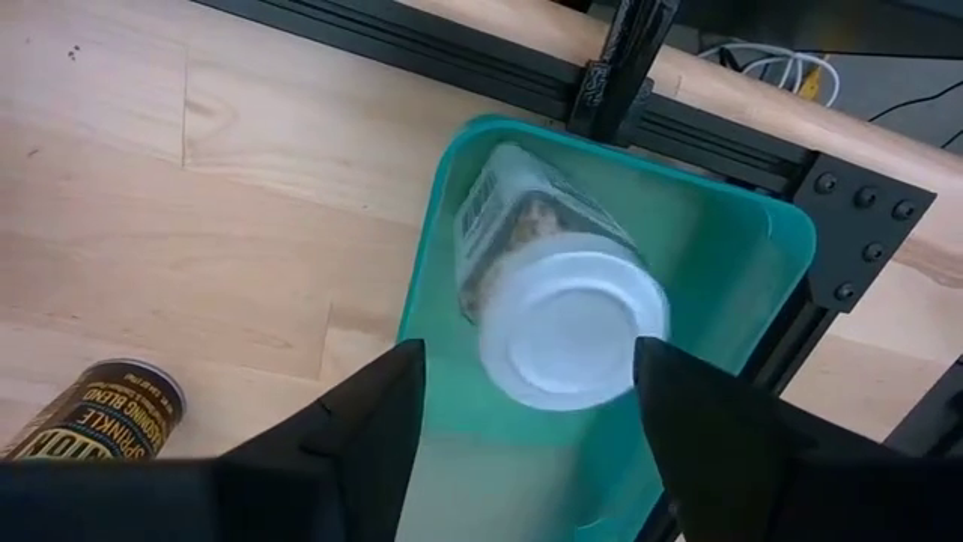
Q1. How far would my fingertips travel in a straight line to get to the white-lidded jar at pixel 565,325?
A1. The fingertips are 0.5 inches from the white-lidded jar at pixel 565,325.

